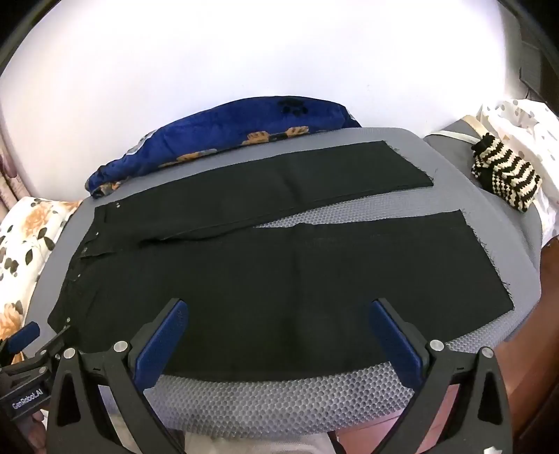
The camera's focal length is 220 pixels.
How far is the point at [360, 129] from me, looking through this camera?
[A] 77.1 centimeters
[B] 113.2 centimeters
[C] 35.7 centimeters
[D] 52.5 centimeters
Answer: [D]
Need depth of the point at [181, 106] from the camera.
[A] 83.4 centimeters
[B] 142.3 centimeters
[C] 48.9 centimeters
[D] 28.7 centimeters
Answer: [C]
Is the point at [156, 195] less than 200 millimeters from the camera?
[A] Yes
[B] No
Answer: [B]
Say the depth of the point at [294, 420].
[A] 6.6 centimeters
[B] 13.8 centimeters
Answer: [B]
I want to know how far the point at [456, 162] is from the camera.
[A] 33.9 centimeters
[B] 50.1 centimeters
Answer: [B]
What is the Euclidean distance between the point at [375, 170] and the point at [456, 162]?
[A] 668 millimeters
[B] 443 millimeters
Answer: [B]
